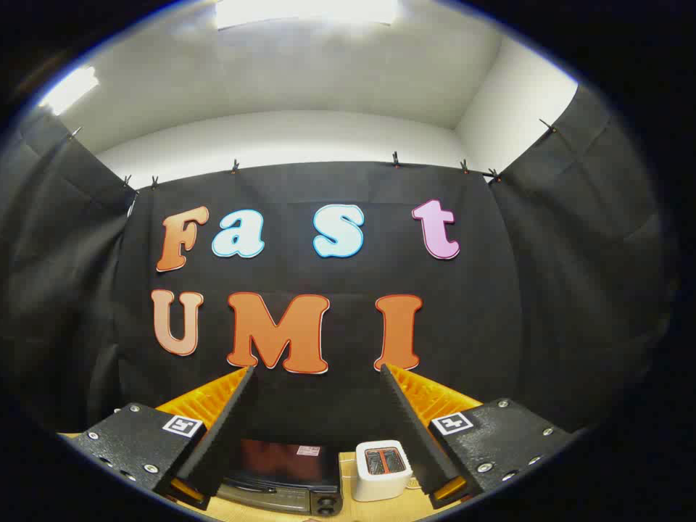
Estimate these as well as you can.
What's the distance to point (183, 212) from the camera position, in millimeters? 850mm
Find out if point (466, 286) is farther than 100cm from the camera no
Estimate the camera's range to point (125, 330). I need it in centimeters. 62.4cm
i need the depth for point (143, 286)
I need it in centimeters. 70.9cm
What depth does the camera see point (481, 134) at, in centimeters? 178.7cm
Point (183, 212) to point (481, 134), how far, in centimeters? 261.1cm
